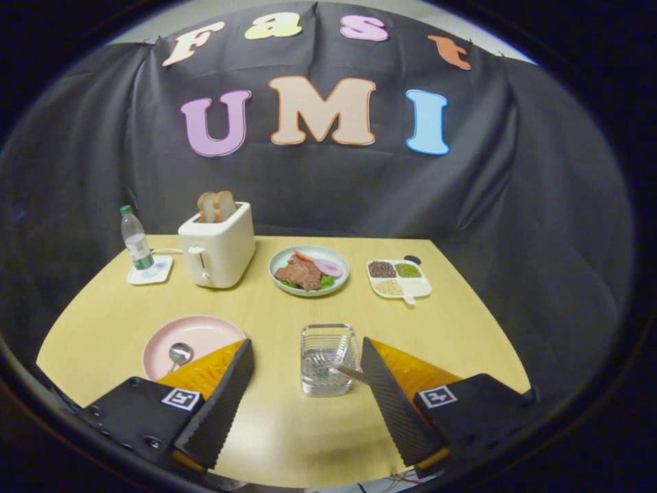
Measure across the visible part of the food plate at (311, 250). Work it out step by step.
Physical size: about 21.0 cm
Edges: (269, 271), (349, 271)
Apparent size = 349 - 269 = 80 px
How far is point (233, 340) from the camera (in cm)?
37.4
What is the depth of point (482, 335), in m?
0.374
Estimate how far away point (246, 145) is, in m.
0.696
